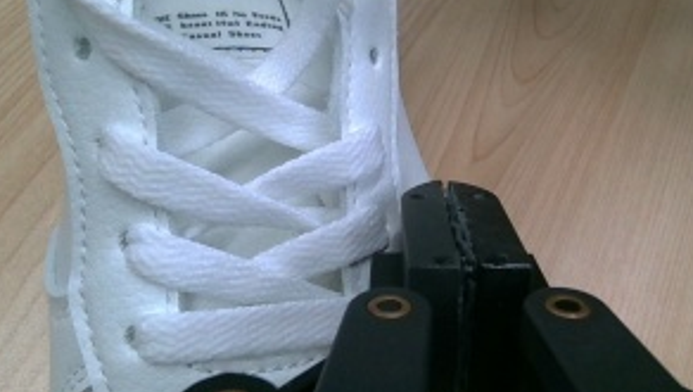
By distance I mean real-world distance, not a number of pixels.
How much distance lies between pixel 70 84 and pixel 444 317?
81 mm

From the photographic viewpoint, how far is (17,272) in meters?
0.154

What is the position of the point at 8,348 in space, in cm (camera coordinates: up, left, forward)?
(-4.1, 9.1, 14.6)

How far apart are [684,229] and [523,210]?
7.7 cm

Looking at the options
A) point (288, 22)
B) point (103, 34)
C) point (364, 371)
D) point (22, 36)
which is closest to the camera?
point (364, 371)

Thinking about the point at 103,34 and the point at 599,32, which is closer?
the point at 103,34

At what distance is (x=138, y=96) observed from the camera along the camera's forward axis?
10.3 cm

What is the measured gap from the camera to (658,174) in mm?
213

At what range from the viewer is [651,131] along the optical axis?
0.222 m

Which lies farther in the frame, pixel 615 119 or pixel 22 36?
pixel 615 119

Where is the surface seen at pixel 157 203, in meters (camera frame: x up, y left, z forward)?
(-0.001, 0.036, 0.102)

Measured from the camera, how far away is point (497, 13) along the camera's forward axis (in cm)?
23.0

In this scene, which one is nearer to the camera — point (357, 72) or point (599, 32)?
point (357, 72)

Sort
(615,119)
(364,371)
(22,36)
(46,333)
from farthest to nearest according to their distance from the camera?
(615,119) > (22,36) > (46,333) > (364,371)

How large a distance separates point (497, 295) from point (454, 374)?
0.048 feet

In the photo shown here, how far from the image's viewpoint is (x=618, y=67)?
0.763 feet

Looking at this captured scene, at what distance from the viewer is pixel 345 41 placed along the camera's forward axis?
111 millimetres

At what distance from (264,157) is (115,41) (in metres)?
0.035

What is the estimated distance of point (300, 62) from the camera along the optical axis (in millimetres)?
114

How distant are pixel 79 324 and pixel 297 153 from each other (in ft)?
0.179

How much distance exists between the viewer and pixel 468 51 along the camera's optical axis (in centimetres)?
21.7

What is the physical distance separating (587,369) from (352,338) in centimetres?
2.9

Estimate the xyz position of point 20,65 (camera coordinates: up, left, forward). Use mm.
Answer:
(42, 105, 178)
